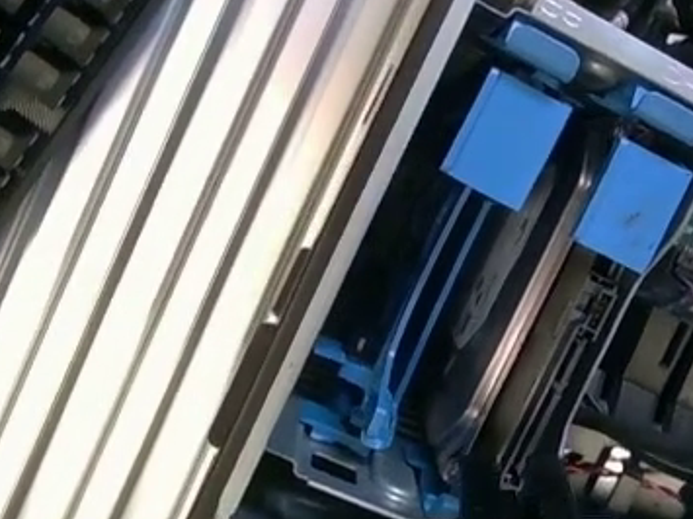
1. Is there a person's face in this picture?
No, there isn't.
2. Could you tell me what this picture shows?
It shows a close-up of what looks like the inside of a machine, with a pale ridged panel on the left and blue plastic parts in a dark metal frame on the right.
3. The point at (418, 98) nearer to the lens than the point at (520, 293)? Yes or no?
Yes.
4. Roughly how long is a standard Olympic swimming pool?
An Olympic swimming pool is 50 metres long.
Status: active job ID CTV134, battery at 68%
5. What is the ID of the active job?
The active job ID is CTV134.
